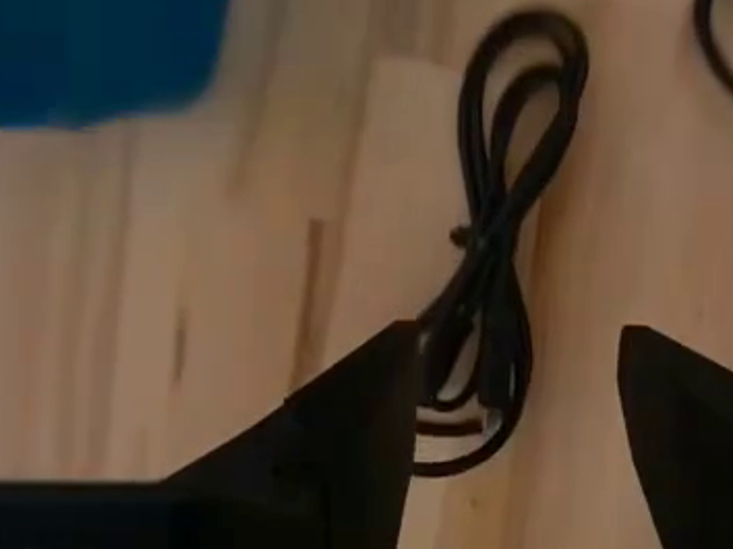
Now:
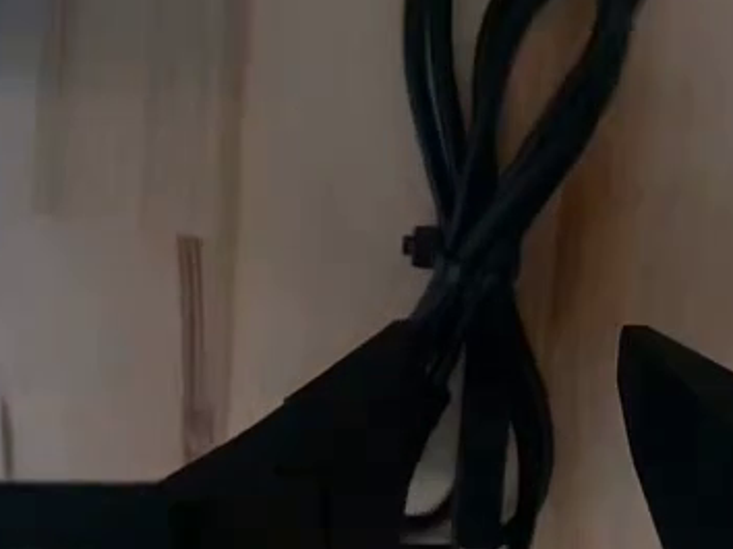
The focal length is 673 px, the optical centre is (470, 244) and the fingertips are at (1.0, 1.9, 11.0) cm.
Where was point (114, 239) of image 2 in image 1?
[270, 221]
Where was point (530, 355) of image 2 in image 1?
[521, 302]
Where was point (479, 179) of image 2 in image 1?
[495, 195]
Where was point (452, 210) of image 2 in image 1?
[480, 210]
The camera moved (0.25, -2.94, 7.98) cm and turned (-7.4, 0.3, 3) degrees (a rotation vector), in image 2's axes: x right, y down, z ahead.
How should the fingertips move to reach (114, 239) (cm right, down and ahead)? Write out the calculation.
Match in image 1: (270, 221)
Lens distortion: small
Without the rotation = (270, 221) rotated by (7.4, -0.3, -3) degrees = (261, 144)
Parallax in x = 261 - 114 = 147 px
Pixels from centre = 261 - 470 = -209 px
Depth = (focal length · move right - pixels from centre · move ahead) / parallax = (673 · 0.25 - (-209) · 7.98) / 147 = (168.25 - (-1667.82)) / 147 = 1836.07 / 147 = 12.5 cm
Right of the camera = (x - centre x) · depth / focal length = (114 - 470) · 12.5 / 673 = -6.6 cm
Down from the camera = (y - centre y) · depth / focal length = (239 - 244) · 12.5 / 673 = -0.1 cm
Offset = (right, down, depth) - fingertips = (-6.6, -0.1, 12.5) - (1.0, 1.9, 11.0) = (-7.6, -2.0, 1.5) cm
Would the fingertips close on that exact spot? no
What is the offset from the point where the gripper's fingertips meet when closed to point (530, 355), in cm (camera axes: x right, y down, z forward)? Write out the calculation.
Match in image 1: (521, 302)
Lens distortion: small
Without the rotation = (521, 302) rotated by (7.4, -0.3, -3) degrees = (518, 212)
Parallax in y = 212 - 355 = -143 px
Pixels from centre = 212 - 244 = -32 px
Depth = (focal length · move down - pixels from centre · move ahead) / parallax = (673 · (-2.94) - (-32) · 7.98) / (-143) = (-1978.62 - (-255.36)) / (-143) = -1723.26 / (-143) = 12.1 cm
Right of the camera = (x - centre x) · depth / focal length = (530 - 470) · 12.1 / 673 = 1.1 cm
Down from the camera = (y - centre y) · depth / focal length = (355 - 244) · 12.1 / 673 = 2.0 cm
Offset = (right, down, depth) - fingertips = (1.1, 2.0, 12.1) - (1.0, 1.9, 11.0) = (0.1, 0.1, 1.1) cm
Would the fingertips close on that exact spot? maybe
